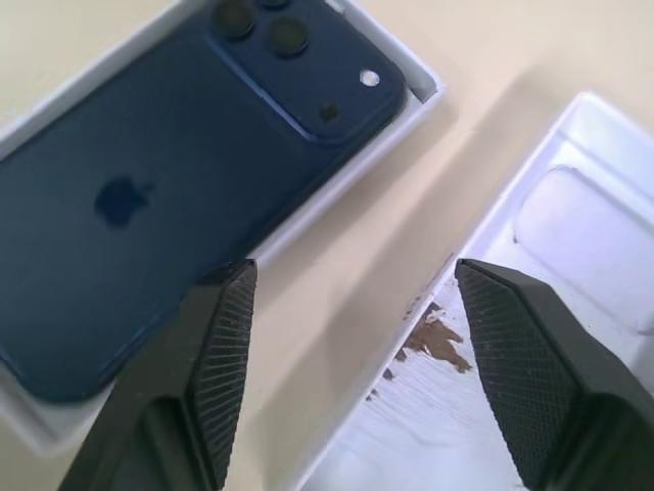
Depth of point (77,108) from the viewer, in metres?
0.137 metres
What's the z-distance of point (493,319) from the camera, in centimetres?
8.3 centimetres
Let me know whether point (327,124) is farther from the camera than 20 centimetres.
no
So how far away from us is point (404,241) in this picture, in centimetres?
16.2 centimetres
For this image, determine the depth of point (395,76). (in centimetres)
14.8 centimetres
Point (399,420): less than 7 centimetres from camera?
no
